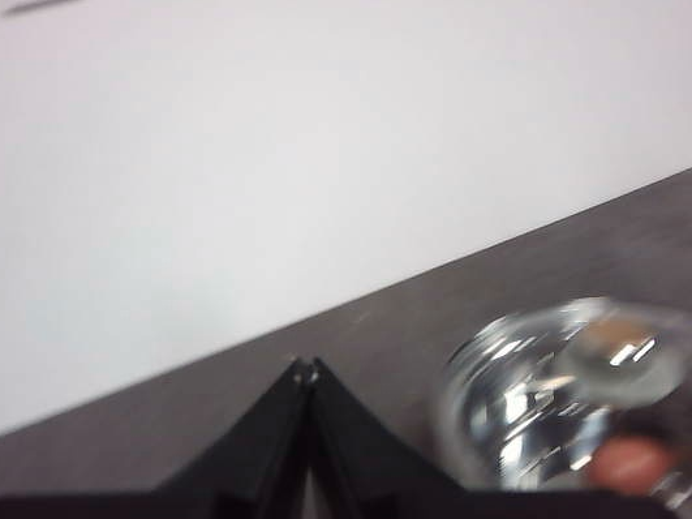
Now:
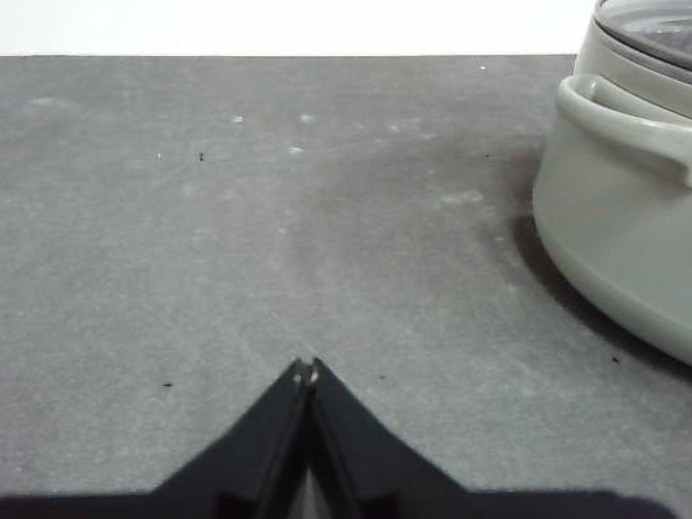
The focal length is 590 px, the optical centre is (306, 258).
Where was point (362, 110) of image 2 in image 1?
hidden
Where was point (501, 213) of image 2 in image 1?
out of view
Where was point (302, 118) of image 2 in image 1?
hidden
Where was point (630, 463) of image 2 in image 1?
out of view
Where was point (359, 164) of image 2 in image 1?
hidden
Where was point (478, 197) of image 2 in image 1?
hidden
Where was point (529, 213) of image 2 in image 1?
out of view
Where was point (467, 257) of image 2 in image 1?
out of view
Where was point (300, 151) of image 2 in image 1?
hidden
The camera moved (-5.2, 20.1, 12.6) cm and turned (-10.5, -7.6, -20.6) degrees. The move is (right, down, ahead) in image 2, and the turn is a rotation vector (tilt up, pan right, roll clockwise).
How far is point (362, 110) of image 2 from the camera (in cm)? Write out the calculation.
Same point in image 1: hidden, so can't triangulate
Estimated depth ≈ 56.9 cm
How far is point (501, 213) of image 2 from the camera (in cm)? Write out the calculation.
Same point in image 1: out of view, so can't triangulate
Estimated depth ≈ 41.1 cm
